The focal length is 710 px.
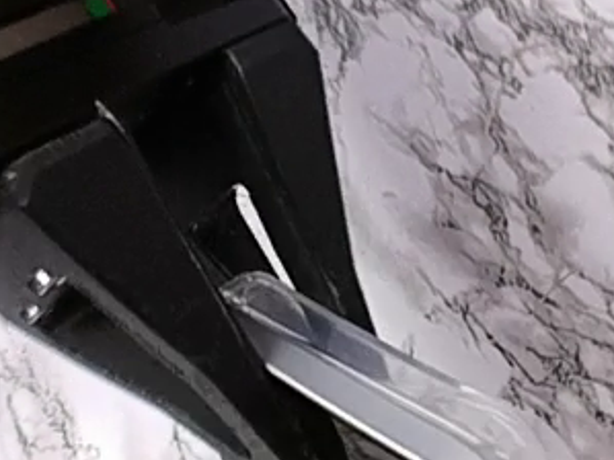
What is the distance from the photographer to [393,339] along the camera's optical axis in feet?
0.901

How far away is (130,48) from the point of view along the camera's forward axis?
0.358 feet

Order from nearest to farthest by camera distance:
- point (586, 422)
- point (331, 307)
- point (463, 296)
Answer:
point (331, 307)
point (586, 422)
point (463, 296)

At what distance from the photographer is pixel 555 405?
0.803ft

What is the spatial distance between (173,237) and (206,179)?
0.036 m

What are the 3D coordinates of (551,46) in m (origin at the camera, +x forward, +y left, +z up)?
(0.341, -0.125, 0.095)

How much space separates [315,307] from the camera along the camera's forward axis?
13.0 centimetres

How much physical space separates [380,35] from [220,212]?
0.241 meters

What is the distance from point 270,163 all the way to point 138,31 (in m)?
0.032

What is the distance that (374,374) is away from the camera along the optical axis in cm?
11.6

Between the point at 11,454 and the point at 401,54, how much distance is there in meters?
0.273

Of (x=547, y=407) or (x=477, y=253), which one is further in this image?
(x=477, y=253)

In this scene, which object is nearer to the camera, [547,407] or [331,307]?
[331,307]

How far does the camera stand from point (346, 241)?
132mm

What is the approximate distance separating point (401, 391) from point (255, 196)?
0.045 m

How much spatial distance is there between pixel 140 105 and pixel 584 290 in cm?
20.9

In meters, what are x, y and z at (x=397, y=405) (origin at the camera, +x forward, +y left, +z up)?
(0.110, -0.014, -0.028)

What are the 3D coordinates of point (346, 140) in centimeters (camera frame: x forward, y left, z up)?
(33.6, -1.8, 4.3)

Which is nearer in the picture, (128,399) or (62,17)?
(62,17)

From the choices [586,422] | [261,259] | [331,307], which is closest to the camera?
[331,307]

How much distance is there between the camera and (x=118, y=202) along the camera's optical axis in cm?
10.3

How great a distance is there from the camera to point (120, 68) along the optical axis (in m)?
0.107

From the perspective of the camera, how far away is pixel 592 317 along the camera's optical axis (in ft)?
0.851
